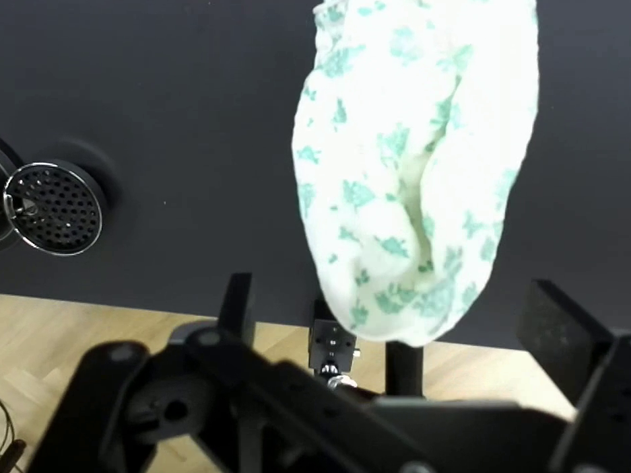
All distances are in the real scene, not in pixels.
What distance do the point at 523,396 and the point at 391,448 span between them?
5.070 feet

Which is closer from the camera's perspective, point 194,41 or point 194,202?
point 194,41

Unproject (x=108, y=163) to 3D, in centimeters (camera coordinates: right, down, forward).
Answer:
(-19.3, -6.8, 45.2)

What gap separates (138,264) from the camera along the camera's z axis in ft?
1.63

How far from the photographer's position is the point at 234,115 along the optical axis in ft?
1.41

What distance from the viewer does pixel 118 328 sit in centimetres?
143.9

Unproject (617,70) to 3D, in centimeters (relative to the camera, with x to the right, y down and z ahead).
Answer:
(24.5, -13.5, 41.2)

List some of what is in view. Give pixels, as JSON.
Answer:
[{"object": "rod", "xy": [405, 371]}, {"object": "cloth", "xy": [369, 161]}]

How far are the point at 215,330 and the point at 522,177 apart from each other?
0.40 metres

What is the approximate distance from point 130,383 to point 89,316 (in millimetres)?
1482

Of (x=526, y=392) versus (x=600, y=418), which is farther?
(x=526, y=392)

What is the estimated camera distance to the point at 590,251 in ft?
1.59

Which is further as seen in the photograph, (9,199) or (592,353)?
(9,199)

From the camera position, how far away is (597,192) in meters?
0.46

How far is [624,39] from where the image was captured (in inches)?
15.81

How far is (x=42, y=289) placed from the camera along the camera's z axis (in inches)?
20.20

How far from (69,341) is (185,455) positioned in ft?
1.87

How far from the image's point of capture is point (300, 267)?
496 millimetres
